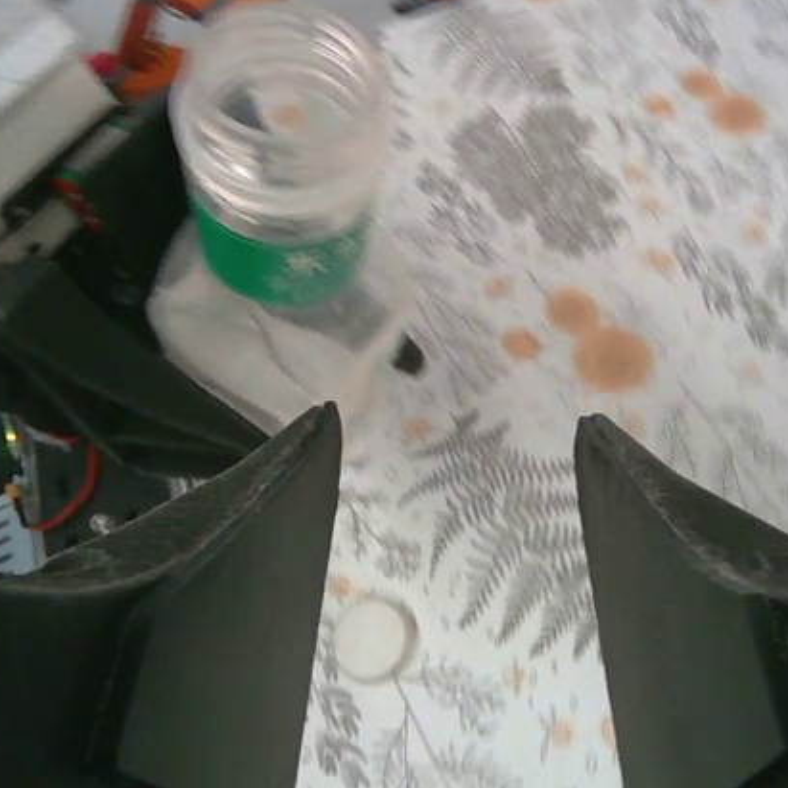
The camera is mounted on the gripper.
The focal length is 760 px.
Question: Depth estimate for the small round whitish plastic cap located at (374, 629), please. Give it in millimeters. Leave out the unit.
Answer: 382

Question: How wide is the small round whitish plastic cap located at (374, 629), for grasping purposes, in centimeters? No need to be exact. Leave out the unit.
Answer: 4

